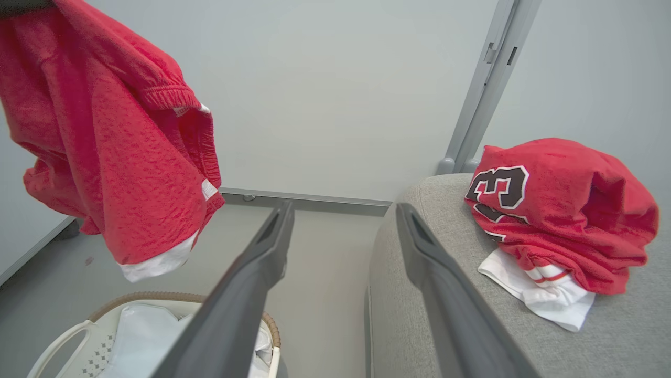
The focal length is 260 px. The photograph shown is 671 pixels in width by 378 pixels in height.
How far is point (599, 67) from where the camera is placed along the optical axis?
517mm

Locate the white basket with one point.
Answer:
(158,300)

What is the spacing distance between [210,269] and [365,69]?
59.1 cm

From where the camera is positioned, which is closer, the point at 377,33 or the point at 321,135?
the point at 377,33

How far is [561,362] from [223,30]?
0.687 m

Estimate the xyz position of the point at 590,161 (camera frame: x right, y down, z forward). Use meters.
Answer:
(0.203, -0.021, 0.196)

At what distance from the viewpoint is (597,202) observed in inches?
8.10

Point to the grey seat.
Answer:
(618, 335)

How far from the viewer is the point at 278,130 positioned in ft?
2.106

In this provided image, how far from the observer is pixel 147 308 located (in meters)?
0.404

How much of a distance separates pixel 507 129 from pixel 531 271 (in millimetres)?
516

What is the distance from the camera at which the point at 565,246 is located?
0.207 m

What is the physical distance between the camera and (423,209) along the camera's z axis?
0.350 metres

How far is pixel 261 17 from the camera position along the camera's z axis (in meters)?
0.500

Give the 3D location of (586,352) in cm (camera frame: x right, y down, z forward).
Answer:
(18.7, 12.2, 17.9)

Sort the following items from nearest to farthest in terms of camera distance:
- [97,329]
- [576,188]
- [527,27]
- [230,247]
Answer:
[576,188]
[97,329]
[527,27]
[230,247]

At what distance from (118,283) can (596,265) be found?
2.690ft

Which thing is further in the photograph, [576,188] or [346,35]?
[346,35]

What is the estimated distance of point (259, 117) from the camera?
62.4 centimetres
